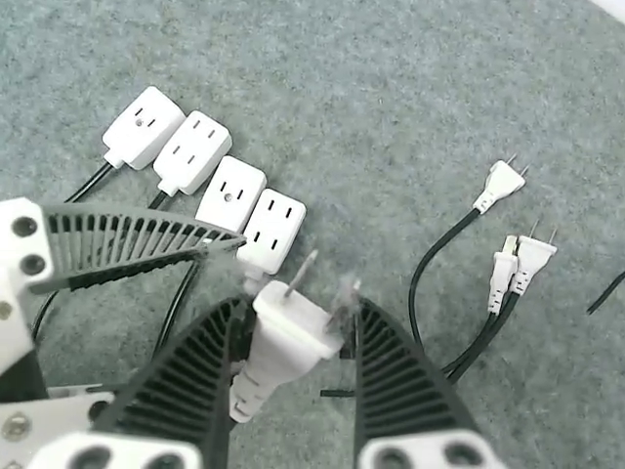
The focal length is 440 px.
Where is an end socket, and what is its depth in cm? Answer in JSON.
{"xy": [273, 230], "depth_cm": 26.8}
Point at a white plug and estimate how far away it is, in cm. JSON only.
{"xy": [291, 337], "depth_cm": 11.6}
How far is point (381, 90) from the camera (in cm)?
32.1
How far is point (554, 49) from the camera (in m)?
0.34
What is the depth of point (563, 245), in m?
0.30
